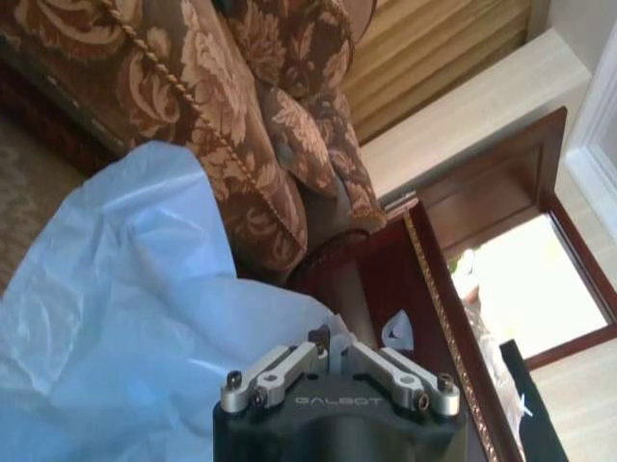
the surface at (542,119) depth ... 2.31 metres
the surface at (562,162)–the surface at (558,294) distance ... 1.01 metres
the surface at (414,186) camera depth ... 2.70 metres
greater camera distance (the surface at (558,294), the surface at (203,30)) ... the surface at (558,294)
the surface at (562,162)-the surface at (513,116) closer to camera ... the surface at (513,116)
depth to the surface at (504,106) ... 2.52 metres
